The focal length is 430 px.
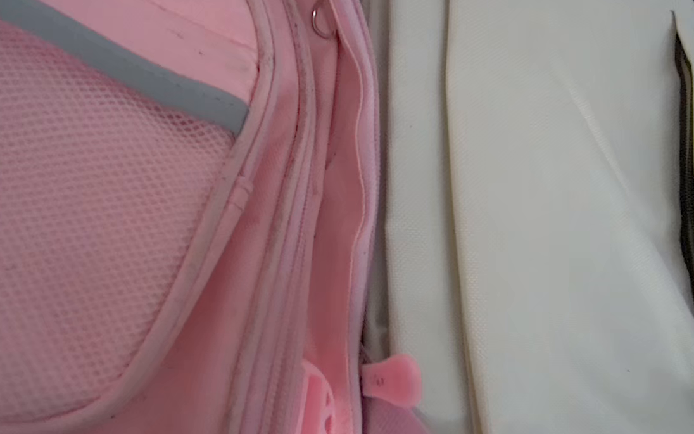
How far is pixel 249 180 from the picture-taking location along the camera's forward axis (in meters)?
0.118

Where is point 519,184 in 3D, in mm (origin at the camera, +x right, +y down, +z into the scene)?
(68, -12, 182)

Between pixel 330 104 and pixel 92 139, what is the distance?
0.076 m

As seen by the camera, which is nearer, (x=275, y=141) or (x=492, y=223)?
(x=275, y=141)

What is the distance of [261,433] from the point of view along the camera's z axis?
109mm

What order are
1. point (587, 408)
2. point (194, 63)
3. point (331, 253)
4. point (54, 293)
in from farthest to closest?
point (587, 408), point (331, 253), point (194, 63), point (54, 293)

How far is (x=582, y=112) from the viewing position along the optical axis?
0.214 meters

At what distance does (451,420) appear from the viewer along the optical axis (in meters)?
0.137

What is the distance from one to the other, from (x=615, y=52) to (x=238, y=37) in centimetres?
20.4

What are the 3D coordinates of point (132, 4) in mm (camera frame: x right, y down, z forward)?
(-59, -54, 114)

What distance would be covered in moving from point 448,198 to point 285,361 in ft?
0.273

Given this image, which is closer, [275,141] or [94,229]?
[94,229]

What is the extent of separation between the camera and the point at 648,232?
219mm

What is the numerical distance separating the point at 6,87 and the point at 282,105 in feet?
0.239

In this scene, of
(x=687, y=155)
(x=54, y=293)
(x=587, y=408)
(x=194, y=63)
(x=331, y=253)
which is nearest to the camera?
(x=54, y=293)

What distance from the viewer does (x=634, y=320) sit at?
19.6 cm

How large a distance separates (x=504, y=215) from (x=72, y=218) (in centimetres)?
14.8

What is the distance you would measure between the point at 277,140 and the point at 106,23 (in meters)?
0.054

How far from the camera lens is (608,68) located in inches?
9.14

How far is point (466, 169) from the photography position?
169 mm

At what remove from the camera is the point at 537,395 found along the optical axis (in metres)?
0.155

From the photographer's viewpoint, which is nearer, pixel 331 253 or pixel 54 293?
pixel 54 293

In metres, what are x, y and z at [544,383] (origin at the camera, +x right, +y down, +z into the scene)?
(0.070, 0.057, 0.159)
